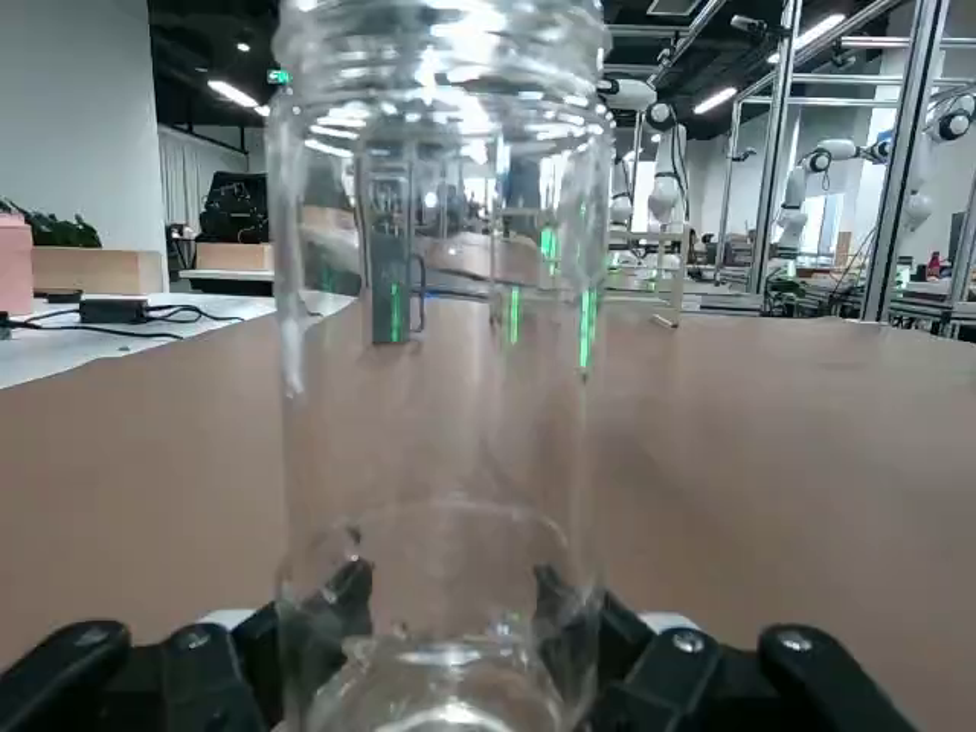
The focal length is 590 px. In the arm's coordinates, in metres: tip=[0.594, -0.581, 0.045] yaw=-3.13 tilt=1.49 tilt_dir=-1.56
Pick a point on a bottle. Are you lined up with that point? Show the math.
Bottle: at (436, 366)
Spot straight below the gripper: (456, 723)
Offset right in the image ≈ 0.000 m
Offset up in the image ≈ -0.058 m (measured in the arm's xy plane; from this camera angle, the point appears above the landing spot)
Image right, in the arm's axes = (cos(yaw), sin(yaw)) = (cos(-3.13), sin(-3.13)) = (-1.000, -0.012)
Image up, in the arm's axes = (-sin(yaw), cos(yaw)) = (0.012, -1.000)
Move = offset right × image right + offset up × image up = 0.000 × (-1.000, -0.012) + (-0.058) × (0.012, -1.000) = (-0.001, 0.058) m
New position = tip + move = (0.594, -0.581) + (-0.001, 0.058) = (0.593, -0.523) m
Distance to move = √((-0.001)² + 0.058²) = 0.058 m
Lined up (within 0.02 m)? 0.058 ≥ 0.02, so no
